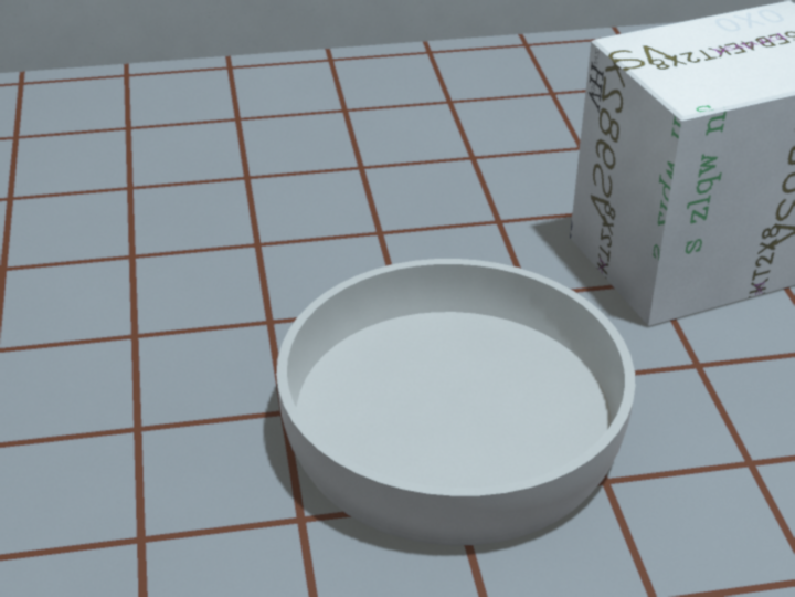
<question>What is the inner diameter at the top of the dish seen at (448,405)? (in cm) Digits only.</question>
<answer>9</answer>
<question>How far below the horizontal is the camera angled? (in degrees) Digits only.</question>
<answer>38</answer>
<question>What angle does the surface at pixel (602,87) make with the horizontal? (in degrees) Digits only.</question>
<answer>90</answer>
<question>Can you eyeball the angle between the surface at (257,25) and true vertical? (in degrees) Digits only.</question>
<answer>0</answer>
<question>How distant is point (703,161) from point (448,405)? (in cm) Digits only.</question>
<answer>9</answer>
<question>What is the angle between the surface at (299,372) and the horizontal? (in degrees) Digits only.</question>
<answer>80</answer>
